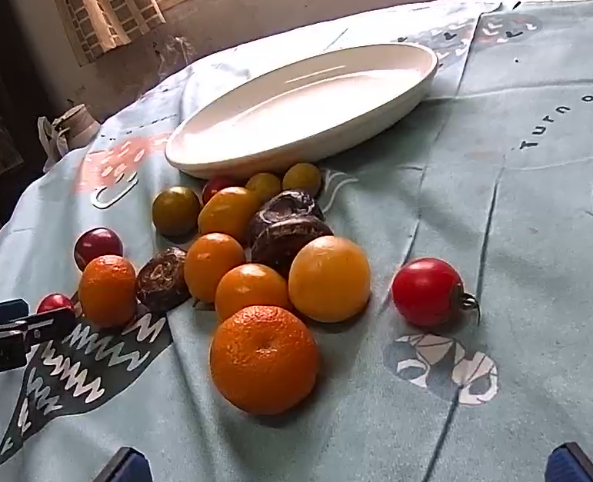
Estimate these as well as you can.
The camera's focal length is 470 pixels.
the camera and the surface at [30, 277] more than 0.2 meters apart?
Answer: yes
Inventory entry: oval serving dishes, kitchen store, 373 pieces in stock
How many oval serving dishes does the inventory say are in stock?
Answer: The inventory lists 373 pieces in stock.
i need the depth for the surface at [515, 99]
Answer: 0.32 meters
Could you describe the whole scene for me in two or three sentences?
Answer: A table is covered with a light blue printed cloth, and a group of small round produce in orange, red and yellowish tones is gathered on it along with some dark brown, wrinkled items. A shallow, empty white oval dish sits behind them. Parts of a dark gripper show at the edges, and the dim background has a wall and some patterned material hanging near the top left.
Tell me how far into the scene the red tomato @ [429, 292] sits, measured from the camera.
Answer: 0.19 meters
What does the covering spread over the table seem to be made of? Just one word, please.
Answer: Fabric
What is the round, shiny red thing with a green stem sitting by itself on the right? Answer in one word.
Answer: Tomato
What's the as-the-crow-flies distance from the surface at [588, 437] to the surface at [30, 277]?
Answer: 0.46 meters
